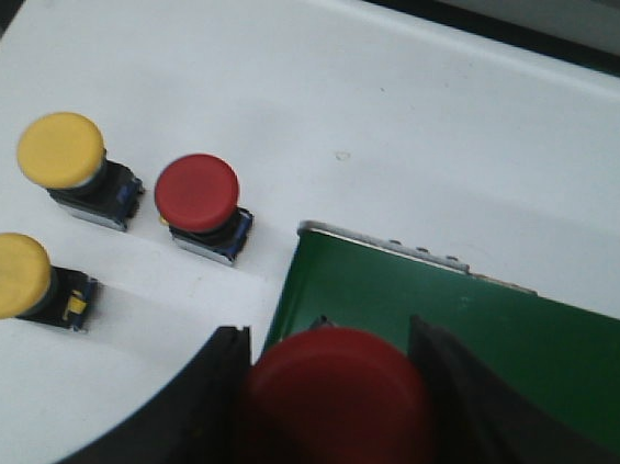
the yellow button located at [59, 148] aperture needed = 0.038 m
estimated width of the red button located at [196, 194] = 0.038 m
viewer distance to the red button located at [196, 194] = 0.246 m
